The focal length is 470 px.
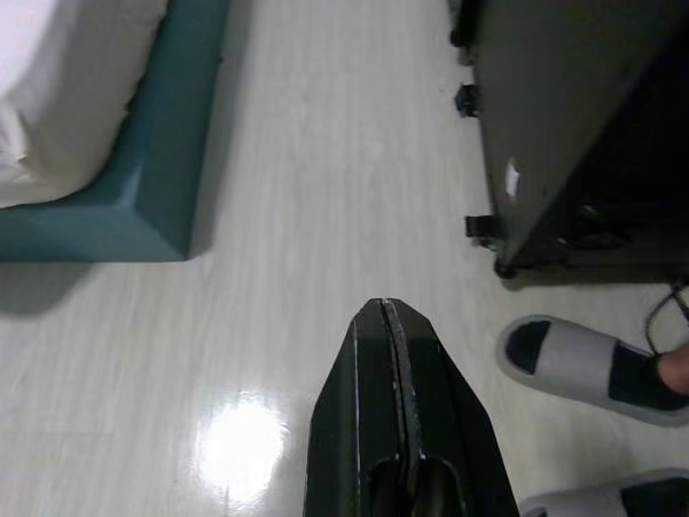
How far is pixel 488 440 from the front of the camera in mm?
73

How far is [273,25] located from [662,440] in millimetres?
1076

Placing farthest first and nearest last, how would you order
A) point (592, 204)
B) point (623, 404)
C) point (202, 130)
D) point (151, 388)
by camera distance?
1. point (202, 130)
2. point (151, 388)
3. point (623, 404)
4. point (592, 204)

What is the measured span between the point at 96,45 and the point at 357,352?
695 mm

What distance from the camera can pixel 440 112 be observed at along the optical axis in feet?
3.111

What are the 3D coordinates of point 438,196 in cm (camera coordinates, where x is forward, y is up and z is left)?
(86.7, 11.2, -17.1)

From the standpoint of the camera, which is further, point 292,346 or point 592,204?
point 292,346

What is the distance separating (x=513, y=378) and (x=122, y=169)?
652mm

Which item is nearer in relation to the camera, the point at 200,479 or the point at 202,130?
the point at 200,479

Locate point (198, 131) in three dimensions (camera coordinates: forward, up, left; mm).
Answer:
(909, 242, 278)

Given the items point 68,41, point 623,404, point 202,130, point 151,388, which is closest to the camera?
point 68,41

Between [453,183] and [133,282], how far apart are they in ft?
1.967

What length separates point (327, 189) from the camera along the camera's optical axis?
89.0 cm

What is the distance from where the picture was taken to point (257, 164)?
36.42 inches

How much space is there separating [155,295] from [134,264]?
0.078 meters

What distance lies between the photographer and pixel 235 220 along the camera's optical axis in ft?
2.871

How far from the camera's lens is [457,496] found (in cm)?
6.5

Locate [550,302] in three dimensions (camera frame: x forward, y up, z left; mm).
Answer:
(770, -71, -334)

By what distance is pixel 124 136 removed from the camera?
700 millimetres

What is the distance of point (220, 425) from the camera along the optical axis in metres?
0.723

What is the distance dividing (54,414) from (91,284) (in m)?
0.217

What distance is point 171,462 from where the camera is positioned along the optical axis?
0.716m
